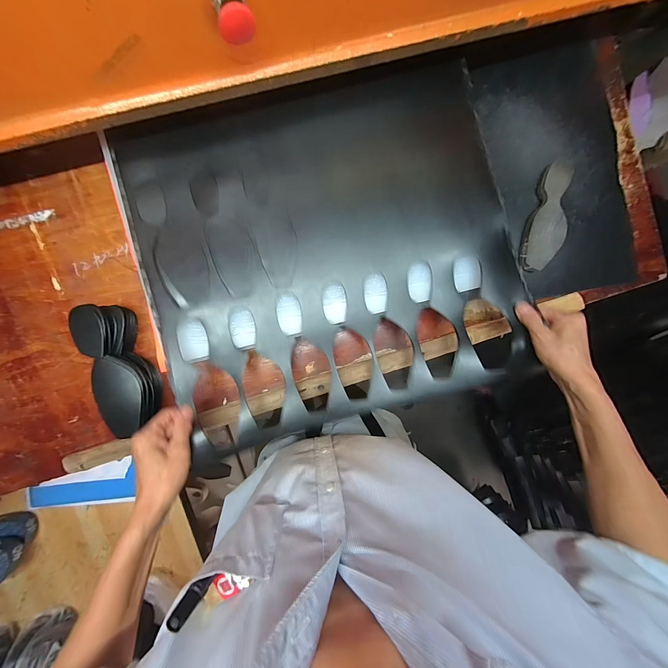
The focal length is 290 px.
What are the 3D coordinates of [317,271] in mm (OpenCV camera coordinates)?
(-27, -104, 477)

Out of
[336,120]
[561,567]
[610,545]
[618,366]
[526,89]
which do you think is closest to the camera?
[561,567]

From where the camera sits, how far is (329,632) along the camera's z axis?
192 mm

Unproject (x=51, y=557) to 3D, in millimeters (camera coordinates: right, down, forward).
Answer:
(-714, 566, 725)

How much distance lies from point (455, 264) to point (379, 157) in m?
0.216

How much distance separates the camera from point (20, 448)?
50.0 centimetres

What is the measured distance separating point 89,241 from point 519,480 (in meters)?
1.761

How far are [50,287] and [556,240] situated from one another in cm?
90.3

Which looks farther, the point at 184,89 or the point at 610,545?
the point at 184,89

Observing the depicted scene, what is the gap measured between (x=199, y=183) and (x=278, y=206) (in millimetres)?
126

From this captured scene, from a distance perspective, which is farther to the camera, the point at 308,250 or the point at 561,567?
the point at 308,250

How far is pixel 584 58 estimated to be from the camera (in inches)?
21.48

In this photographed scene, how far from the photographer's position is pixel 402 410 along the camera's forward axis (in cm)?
158.2

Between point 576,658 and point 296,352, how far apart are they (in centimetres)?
44.7

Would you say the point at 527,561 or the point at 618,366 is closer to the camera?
the point at 527,561

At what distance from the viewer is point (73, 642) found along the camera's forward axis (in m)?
0.293

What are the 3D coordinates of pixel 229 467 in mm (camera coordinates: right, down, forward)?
(-448, 576, 1235)

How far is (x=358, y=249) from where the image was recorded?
48.2 cm

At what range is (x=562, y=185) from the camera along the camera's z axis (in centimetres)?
52.5

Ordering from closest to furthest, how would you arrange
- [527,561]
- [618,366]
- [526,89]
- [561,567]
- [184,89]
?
[527,561] → [561,567] → [184,89] → [526,89] → [618,366]

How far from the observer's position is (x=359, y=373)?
1.680 feet

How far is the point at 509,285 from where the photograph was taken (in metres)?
0.470

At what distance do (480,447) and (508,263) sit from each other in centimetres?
138.5
